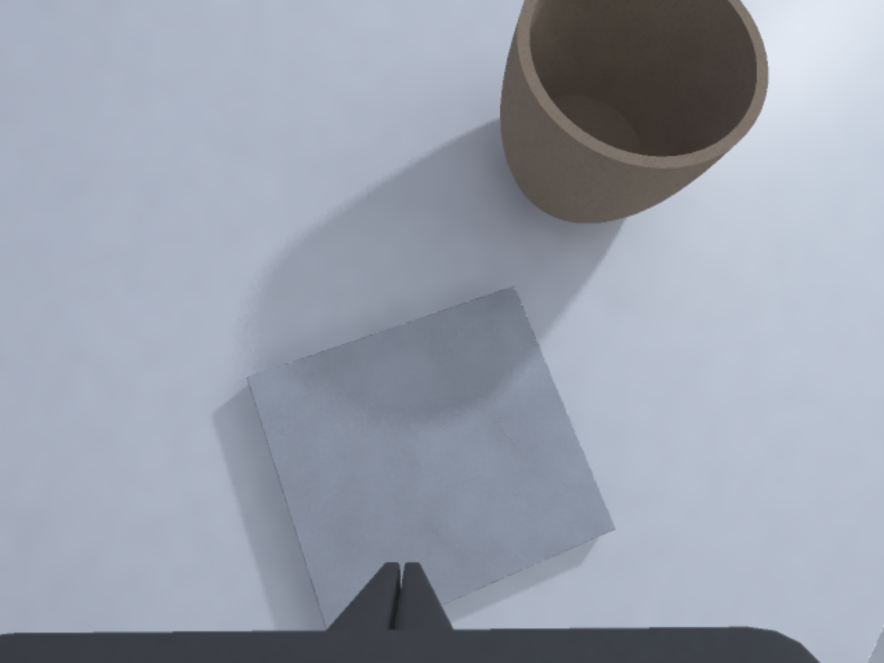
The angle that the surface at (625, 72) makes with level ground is 74°.
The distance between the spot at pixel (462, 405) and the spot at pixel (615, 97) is 17 centimeters.
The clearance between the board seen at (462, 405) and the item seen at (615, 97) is 4 centimeters.
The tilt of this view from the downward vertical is 15°.
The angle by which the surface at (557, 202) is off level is 78°.
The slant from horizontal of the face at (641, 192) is 87°.
